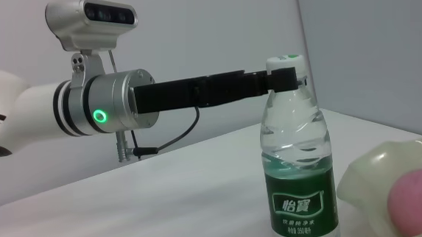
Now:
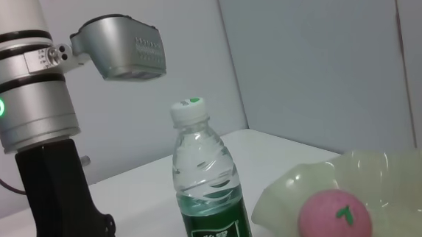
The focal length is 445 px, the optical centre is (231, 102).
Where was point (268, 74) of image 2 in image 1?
[344, 49]
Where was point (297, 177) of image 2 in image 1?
[383, 155]
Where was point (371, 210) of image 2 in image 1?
out of view
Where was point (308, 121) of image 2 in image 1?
[387, 100]
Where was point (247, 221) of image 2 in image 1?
[333, 194]
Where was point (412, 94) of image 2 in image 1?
out of view
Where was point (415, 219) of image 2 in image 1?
out of view
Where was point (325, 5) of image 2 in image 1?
out of view
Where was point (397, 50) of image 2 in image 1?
out of view
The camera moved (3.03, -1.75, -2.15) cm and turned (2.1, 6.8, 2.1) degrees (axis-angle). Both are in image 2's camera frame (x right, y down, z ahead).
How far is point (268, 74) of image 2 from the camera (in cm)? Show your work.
In image 1: (344, 49)
Lens distortion: small
With the camera's turn undone = (344, 49) rotated by (-2.1, -6.8, -2.1) degrees = (287, 63)
Disparity in x = 287 - 268 = 19 px
Pixels from centre = 287 - 231 = 56 px
Depth = (focal length * move right - pixels from centre * move ahead) / disparity = (445 * 3.03 - 56 * (-2.15)) / 19 = (1348.35 - (-120.4)) / 19 = 1468.75 / 19 = 77.3 cm
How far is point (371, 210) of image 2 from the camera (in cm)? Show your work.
In image 1: out of view, so can't triangulate
Depth by eye ~ 48.7 cm
